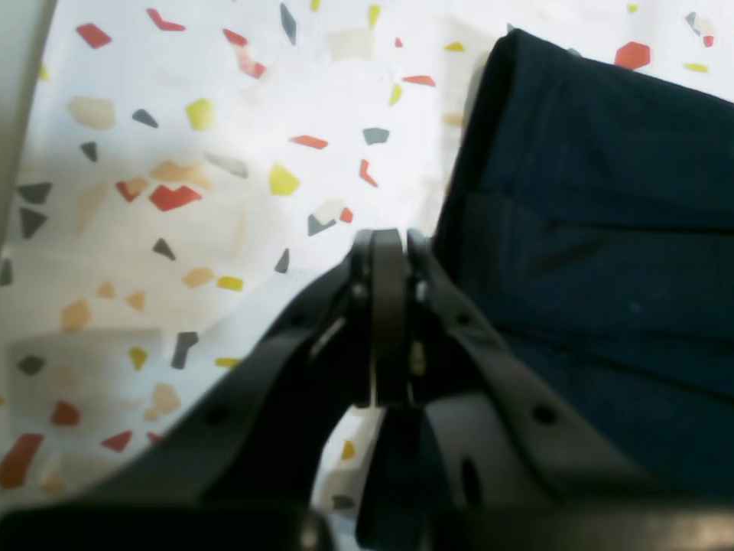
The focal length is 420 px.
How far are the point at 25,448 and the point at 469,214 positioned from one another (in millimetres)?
180

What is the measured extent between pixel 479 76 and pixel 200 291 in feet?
0.454

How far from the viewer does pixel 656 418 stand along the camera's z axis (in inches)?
6.95

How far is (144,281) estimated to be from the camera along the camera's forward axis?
15.5cm

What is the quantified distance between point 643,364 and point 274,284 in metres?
0.159

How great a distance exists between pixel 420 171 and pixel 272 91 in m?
0.064

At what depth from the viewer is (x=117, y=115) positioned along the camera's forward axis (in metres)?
0.150

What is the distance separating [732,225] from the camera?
0.169 meters

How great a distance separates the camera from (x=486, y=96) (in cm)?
16.2

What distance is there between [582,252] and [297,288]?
11.7 cm

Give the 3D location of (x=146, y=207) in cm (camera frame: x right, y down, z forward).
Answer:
(-8.0, -2.5, 15.4)

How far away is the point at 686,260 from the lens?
0.558ft

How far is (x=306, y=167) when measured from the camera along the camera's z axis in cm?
16.2

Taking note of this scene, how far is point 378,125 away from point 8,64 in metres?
0.133

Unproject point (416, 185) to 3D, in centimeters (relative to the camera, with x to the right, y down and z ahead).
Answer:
(2.0, -3.6, 16.6)

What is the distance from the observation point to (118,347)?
0.154 meters

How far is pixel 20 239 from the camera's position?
0.143 metres

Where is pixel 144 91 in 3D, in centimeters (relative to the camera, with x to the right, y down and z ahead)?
(-7.9, -6.6, 15.2)
